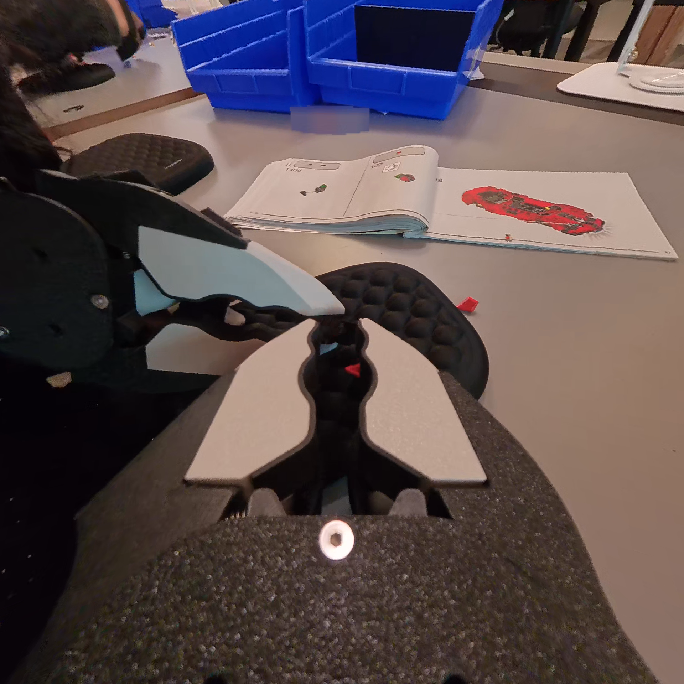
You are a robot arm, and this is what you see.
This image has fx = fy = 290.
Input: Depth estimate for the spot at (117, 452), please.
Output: 5.8 inches
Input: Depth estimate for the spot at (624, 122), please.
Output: 13.5 inches
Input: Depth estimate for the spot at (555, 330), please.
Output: 7.2 inches
